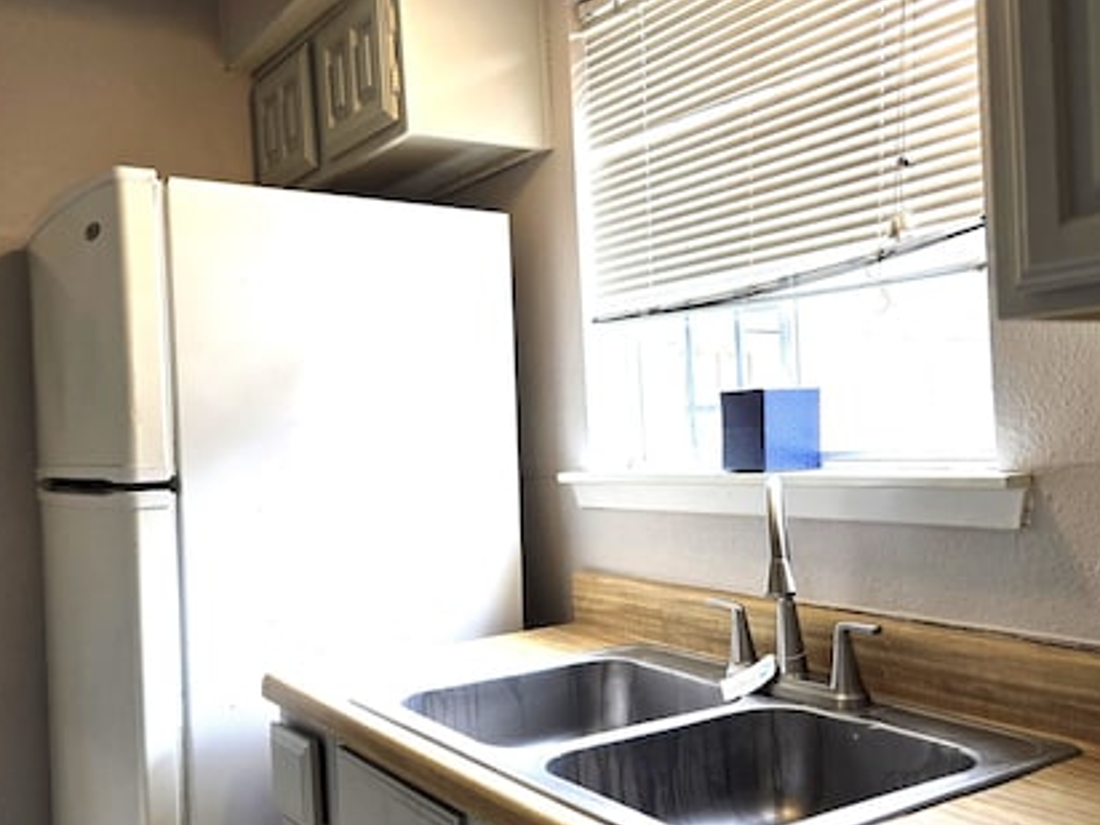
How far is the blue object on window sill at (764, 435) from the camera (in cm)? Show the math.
Edges: (720, 430), (820, 430)
Real size ≈ 15.3 cm
Apparent size = 820 − 720 = 100 px
Focal length ≈ 1120 px
Depth = focal length × real size ÷ apparent size = 1120 × 15.3 ÷ 100 = 171.4 cm
